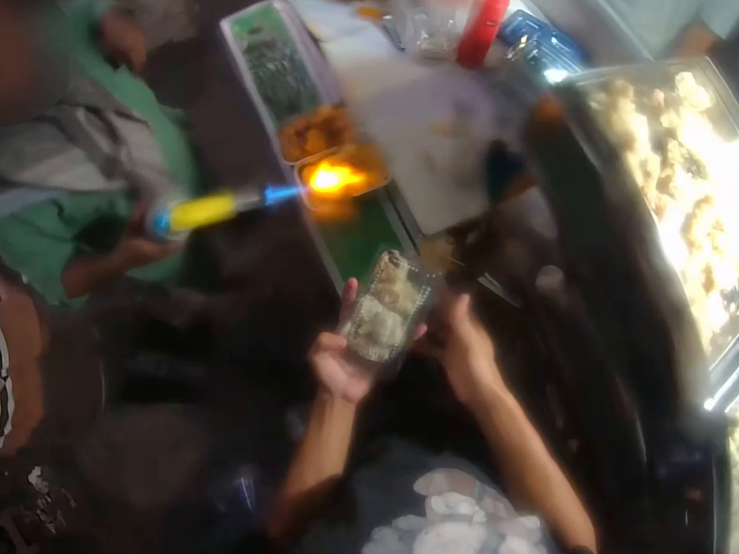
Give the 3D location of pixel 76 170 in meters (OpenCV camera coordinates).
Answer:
(-0.480, -0.178, 0.467)

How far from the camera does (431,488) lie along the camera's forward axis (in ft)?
1.210

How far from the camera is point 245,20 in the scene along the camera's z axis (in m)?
0.739

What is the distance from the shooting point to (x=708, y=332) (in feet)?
1.178

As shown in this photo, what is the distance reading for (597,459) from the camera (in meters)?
0.539

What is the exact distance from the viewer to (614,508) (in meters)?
0.518

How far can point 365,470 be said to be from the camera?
417mm

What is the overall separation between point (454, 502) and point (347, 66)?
75.6cm

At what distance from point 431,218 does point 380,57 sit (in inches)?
14.32

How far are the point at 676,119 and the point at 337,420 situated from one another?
0.695 meters

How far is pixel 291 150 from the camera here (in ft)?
2.127

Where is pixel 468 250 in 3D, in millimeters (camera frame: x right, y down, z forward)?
(165, -44, 622)

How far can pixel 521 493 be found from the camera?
0.372 m

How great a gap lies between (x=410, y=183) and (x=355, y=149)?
116mm

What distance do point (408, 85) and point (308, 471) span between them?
2.287 ft

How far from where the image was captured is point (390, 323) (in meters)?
0.465

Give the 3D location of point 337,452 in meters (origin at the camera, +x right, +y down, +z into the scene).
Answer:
(-0.045, 0.239, 0.481)

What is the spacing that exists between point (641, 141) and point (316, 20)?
712mm
